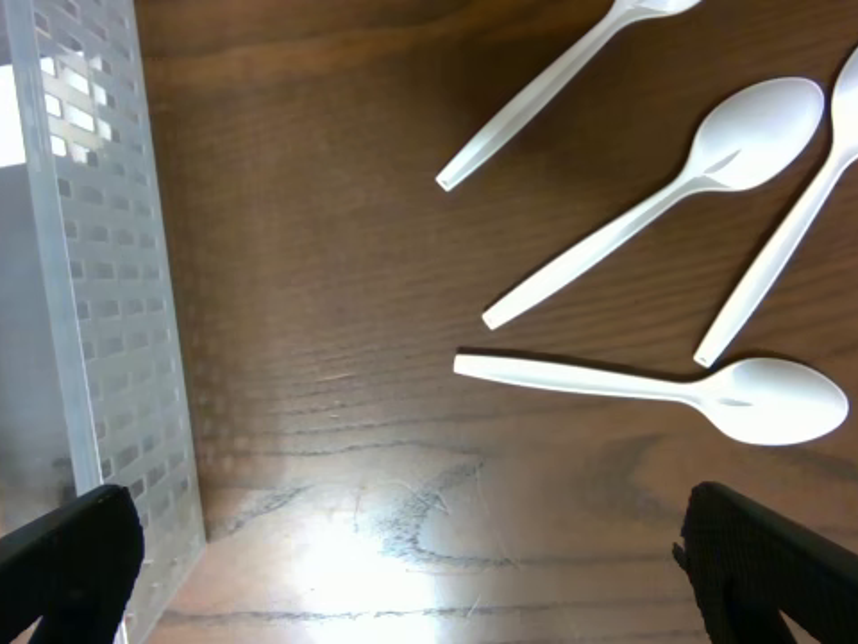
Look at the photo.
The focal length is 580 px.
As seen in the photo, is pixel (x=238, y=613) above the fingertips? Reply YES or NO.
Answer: NO
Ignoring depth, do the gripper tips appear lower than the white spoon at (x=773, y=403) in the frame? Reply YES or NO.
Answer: YES
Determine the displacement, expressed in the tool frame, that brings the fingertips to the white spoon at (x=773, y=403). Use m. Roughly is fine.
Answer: right: 0.16 m, down: 0.06 m, forward: 0.14 m
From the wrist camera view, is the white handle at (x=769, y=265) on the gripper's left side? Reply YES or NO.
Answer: NO
